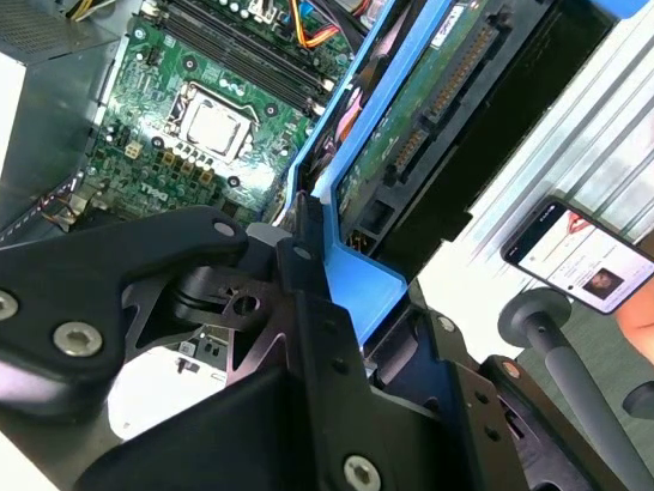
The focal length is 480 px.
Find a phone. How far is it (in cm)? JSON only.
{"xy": [561, 247], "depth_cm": 48.0}
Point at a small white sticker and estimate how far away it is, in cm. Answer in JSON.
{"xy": [456, 11], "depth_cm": 11.9}
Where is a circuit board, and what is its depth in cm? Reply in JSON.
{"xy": [193, 135], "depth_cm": 41.2}
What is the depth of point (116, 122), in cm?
41.2
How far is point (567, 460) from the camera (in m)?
0.094
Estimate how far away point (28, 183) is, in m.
0.342
